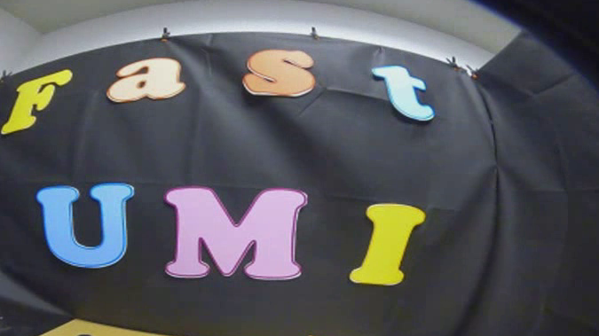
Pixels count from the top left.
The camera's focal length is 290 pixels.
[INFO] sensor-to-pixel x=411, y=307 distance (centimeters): 74
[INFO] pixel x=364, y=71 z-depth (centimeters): 80
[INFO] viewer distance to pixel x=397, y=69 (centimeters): 82
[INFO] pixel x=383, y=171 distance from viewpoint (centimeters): 76
